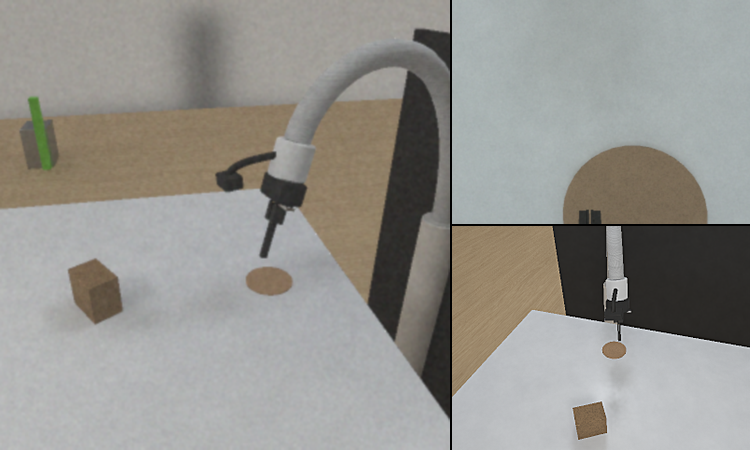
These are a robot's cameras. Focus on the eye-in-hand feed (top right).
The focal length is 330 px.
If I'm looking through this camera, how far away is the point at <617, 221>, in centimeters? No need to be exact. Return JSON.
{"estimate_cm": 23}

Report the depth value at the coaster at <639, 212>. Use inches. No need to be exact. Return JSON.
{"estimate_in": 9}

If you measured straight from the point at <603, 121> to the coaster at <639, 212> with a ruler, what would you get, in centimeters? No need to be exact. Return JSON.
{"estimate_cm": 7}

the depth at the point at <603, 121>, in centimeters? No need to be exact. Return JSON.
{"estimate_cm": 23}

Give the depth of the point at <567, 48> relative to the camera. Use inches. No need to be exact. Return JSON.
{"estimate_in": 9}

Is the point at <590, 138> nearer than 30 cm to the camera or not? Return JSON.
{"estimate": true}

